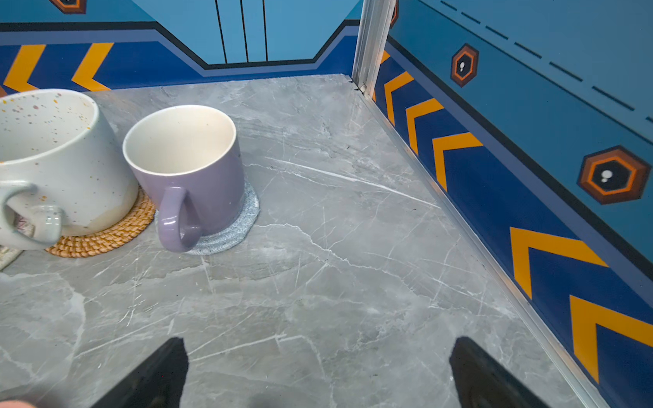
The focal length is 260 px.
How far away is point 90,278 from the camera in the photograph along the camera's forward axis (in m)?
0.228

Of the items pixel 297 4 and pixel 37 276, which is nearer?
pixel 37 276

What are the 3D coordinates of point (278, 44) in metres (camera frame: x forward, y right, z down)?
(0.469, -0.087, -0.270)

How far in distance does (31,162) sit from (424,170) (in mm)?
450

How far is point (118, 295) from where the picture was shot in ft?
0.729

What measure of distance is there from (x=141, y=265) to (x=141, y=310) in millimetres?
42

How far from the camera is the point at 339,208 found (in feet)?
1.008

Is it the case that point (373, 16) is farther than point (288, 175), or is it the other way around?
point (373, 16)

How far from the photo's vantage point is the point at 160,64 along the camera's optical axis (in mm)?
426

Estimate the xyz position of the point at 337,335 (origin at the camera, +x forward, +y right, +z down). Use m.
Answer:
(0.224, 0.009, 0.105)

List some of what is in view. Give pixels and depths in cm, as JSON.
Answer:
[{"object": "lavender cup", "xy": [197, 178], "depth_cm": 19.7}, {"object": "rattan coaster", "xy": [113, 238], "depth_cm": 24.6}, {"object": "grey-blue woven coaster", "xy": [233, 234], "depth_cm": 26.3}, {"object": "speckled cup", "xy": [40, 157], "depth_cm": 17.4}]

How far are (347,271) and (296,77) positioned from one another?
0.370m

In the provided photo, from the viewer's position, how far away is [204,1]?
39.0 centimetres

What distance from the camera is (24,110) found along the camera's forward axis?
0.216 meters

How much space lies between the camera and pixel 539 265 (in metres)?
0.296

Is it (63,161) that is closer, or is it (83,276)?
(63,161)

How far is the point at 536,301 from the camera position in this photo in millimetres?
307

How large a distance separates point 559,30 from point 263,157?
0.328 meters
